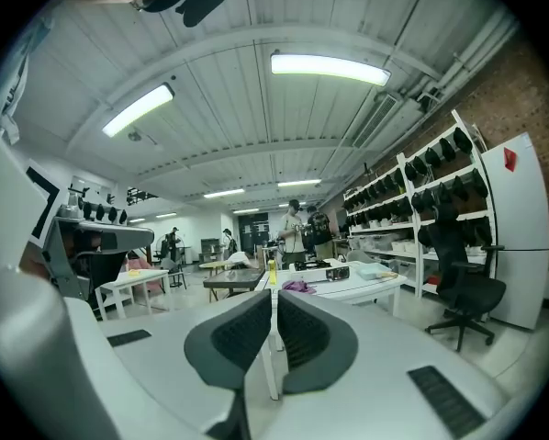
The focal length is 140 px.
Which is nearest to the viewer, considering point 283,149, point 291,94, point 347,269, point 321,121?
point 347,269

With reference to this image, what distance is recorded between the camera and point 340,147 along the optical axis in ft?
8.47

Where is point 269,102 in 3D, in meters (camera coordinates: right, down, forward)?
(-0.075, -1.744, 1.685)

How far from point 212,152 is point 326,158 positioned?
2.84 metres

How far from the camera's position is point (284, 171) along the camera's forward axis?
13.276ft

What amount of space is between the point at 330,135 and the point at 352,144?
1.746 feet

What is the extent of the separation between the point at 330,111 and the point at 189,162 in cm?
301.5

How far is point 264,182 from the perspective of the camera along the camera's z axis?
4.71 metres

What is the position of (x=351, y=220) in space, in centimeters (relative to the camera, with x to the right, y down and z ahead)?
(198.8, 2.6, 332.5)

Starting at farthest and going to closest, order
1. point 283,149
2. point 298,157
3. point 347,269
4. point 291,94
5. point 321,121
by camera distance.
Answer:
point 298,157, point 283,149, point 321,121, point 291,94, point 347,269

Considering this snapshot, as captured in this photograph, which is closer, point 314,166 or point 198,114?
point 198,114

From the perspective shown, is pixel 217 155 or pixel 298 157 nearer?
pixel 217 155

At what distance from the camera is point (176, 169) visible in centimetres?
267.2

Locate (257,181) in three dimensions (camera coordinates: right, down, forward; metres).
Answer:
(-0.573, -1.304, 4.555)

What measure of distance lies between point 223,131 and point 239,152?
0.56m

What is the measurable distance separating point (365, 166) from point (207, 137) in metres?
3.36

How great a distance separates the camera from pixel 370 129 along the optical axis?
1933mm

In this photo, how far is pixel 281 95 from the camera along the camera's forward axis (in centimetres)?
158.8

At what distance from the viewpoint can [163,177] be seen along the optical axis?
10.455 ft

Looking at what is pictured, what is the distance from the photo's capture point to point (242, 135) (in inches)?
92.63

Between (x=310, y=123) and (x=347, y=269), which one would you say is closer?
(x=347, y=269)

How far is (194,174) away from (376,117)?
4.34 meters

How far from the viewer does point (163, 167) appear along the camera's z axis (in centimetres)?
268.4
